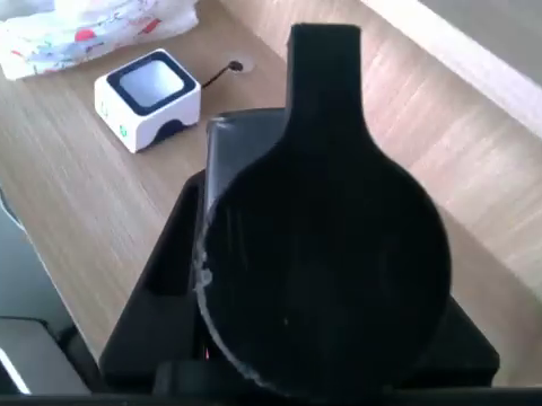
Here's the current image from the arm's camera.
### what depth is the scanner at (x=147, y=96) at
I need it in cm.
46.1 cm.

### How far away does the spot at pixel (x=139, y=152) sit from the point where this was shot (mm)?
487 mm.

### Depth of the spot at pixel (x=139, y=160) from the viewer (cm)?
48.0 cm.

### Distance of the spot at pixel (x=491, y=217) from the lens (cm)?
50.6 cm.

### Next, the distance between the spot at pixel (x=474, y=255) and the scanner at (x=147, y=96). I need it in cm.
49.9 cm.

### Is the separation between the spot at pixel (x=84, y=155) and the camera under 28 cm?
No.

